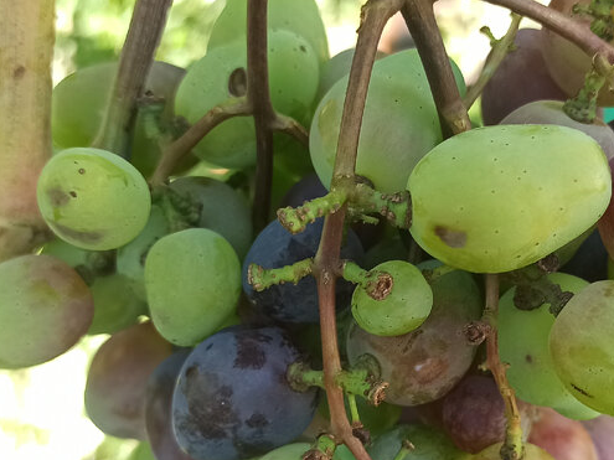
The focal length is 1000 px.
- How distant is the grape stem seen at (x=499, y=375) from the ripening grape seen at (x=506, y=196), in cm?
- A straight line from the ripening grape seen at (x=506, y=196) to the grape stem seen at (x=499, y=375) would be 2.6cm long.
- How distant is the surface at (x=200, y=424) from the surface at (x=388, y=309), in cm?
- A straight line from the surface at (x=388, y=309) to the surface at (x=200, y=424) would be 3.2cm long.
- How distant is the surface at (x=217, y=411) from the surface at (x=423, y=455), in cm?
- A straight line from the surface at (x=423, y=455) to the surface at (x=217, y=411) would be 3.1cm long.
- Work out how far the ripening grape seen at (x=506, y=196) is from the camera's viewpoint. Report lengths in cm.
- The ripening grape seen at (x=506, y=196) has a depth from the camera of 11.2cm.
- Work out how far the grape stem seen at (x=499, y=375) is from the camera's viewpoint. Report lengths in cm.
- The range from the camera to the grape stem seen at (x=499, y=375) is 12.8cm.
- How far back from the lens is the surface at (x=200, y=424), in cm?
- From the viewpoint of this photo, the surface at (x=200, y=424) is 13.2cm away.
